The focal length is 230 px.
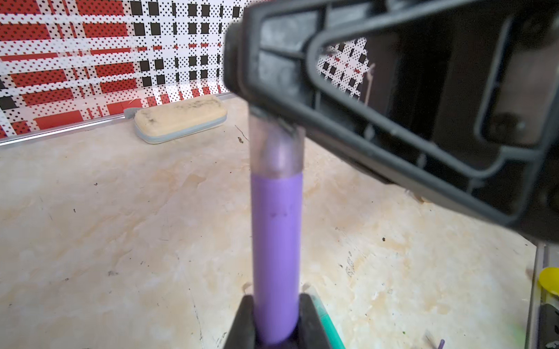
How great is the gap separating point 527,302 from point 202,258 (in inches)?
21.23

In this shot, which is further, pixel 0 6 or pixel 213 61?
pixel 213 61

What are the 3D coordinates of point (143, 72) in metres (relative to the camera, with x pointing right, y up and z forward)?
(-0.296, 0.209, 0.499)

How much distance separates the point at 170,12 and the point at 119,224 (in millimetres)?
400

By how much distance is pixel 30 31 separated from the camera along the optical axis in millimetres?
346

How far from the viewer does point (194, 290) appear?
28.4 cm

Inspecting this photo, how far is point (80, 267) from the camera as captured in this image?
271mm

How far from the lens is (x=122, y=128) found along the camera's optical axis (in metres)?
0.440

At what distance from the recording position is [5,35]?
0.332m

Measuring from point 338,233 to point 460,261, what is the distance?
23.2 cm

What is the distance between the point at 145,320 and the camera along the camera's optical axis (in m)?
0.252

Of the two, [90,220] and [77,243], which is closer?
[77,243]

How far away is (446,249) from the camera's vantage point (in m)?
0.432

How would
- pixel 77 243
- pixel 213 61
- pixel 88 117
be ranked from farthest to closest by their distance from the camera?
pixel 213 61 > pixel 88 117 > pixel 77 243

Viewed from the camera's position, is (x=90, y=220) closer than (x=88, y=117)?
Yes

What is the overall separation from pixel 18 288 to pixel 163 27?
18.23 inches

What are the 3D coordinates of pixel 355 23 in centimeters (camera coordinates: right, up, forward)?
(1.6, 3.0, 5.0)

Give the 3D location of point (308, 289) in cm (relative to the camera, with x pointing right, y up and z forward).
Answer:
(4.0, -14.8, 31.5)

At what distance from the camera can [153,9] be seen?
44.0 centimetres

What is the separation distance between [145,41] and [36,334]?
0.471 metres

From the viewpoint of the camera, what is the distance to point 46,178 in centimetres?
33.6

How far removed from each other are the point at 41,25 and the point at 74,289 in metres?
0.378

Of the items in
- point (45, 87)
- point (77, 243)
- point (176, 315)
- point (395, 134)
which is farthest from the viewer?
point (45, 87)
